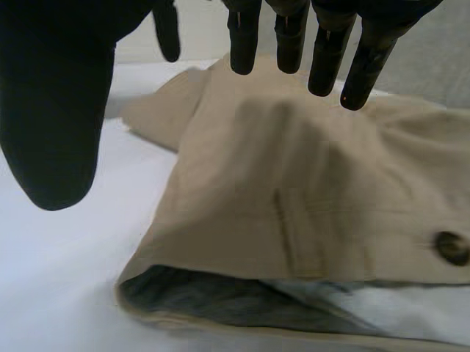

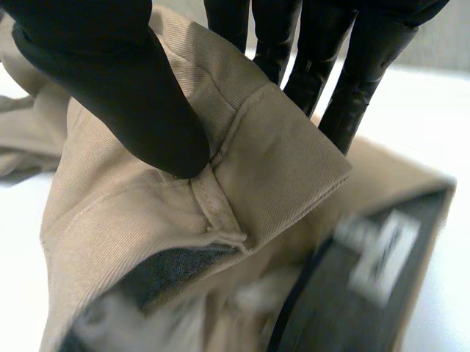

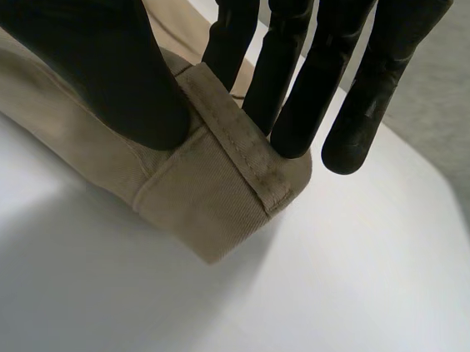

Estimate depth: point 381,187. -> Somewhere near 42.5 cm.
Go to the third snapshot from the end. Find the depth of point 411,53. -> I'd say 61.3 cm.
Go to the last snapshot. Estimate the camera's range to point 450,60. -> The depth is 52.2 cm.
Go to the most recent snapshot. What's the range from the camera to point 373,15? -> The camera is 53.7 cm from point 373,15.
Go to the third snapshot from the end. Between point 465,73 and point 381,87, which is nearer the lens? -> Point 465,73 is closest.
